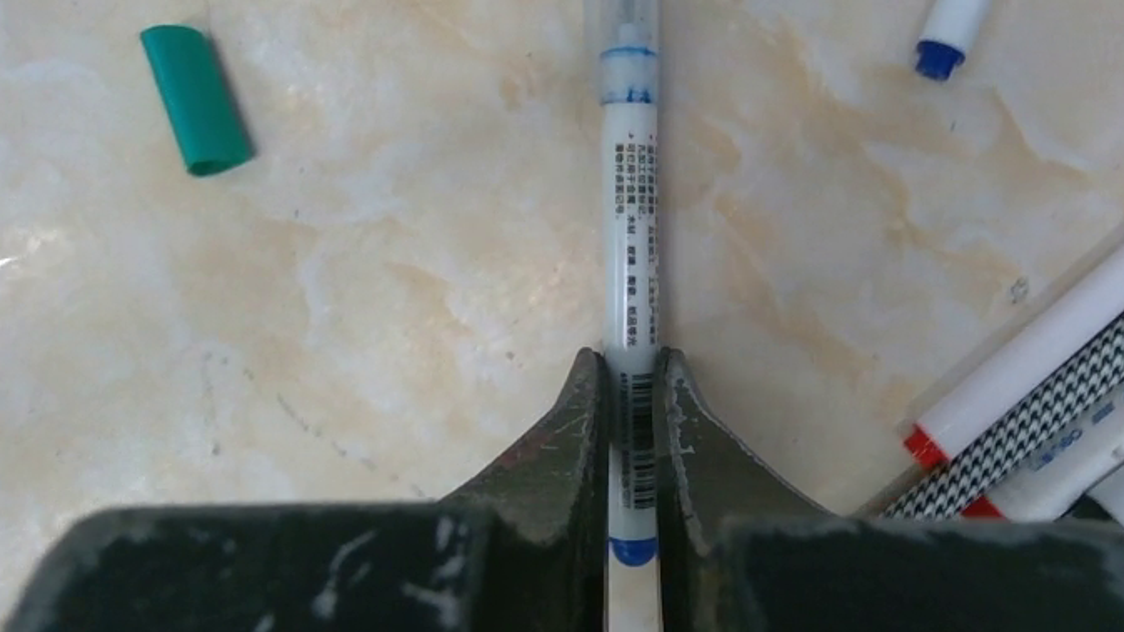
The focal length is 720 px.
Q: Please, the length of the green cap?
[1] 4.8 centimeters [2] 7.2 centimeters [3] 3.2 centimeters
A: 3
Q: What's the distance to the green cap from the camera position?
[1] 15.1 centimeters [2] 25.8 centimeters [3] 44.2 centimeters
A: 1
